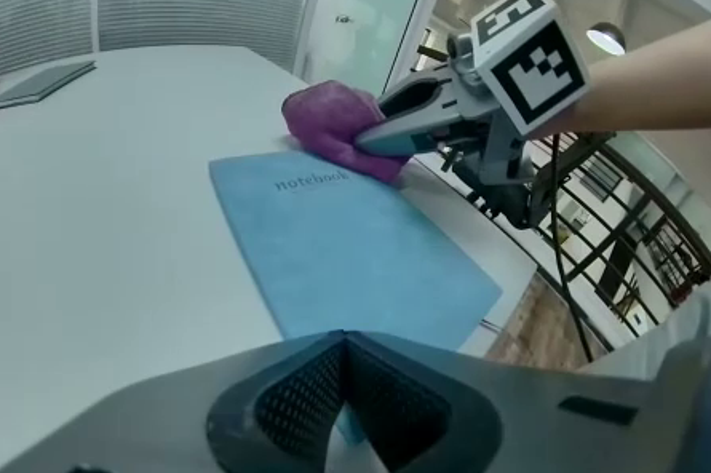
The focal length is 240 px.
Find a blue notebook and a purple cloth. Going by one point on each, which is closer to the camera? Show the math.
Blue notebook: at (337, 251), depth ≈ 15.5 cm
Purple cloth: at (323, 115), depth ≈ 21.3 cm
Comparison: 15.5 < 21.3
Answer: blue notebook
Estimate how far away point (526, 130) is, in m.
0.140
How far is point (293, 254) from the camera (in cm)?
14.4
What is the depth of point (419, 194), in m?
0.244
